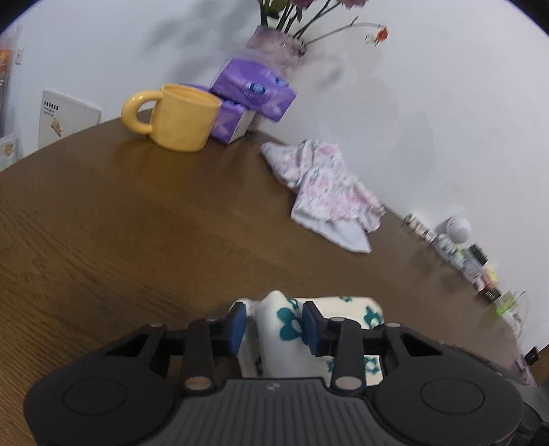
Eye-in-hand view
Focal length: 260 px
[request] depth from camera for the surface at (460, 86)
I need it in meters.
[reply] approx. 0.436 m
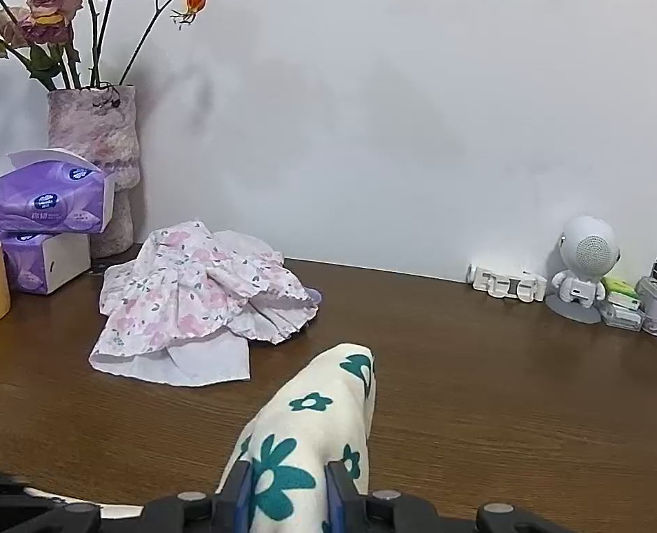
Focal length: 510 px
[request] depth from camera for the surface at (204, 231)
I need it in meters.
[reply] approx. 0.547 m
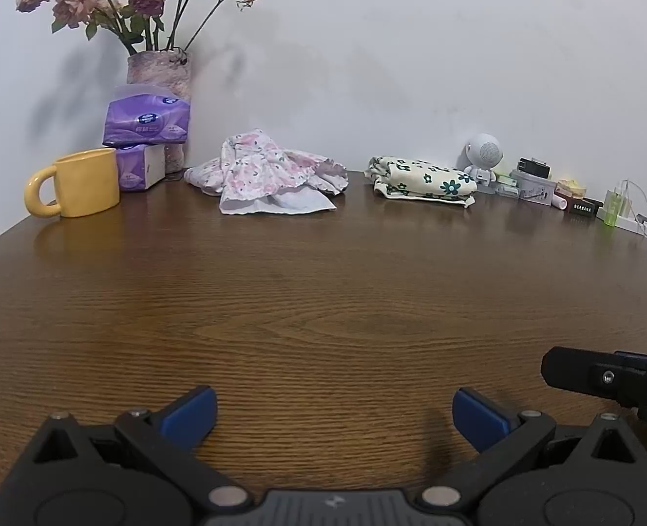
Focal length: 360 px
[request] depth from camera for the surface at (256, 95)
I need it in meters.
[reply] approx. 0.695 m
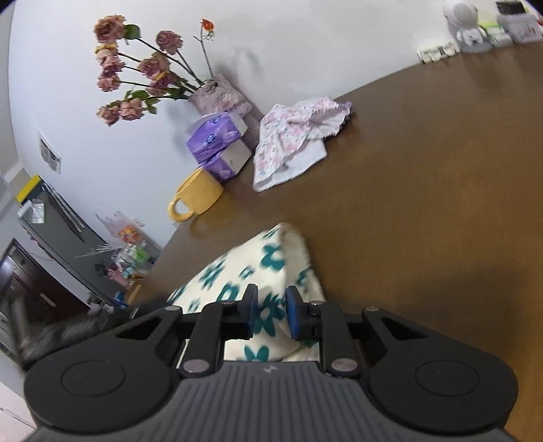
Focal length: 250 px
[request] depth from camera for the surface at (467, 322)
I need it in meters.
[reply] approx. 0.112 m
